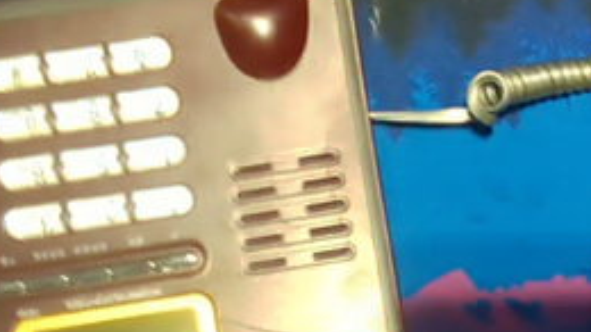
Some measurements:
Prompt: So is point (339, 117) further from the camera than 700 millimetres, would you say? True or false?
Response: False

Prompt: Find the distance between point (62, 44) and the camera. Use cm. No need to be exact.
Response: Estimated at 40 centimetres.

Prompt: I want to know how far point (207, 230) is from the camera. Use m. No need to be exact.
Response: It's about 0.38 metres away.

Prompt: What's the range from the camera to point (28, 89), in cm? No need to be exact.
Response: Looks like 40 centimetres.

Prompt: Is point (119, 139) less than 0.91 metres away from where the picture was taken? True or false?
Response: True

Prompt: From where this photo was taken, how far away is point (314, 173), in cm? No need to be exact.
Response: 39 centimetres or so.

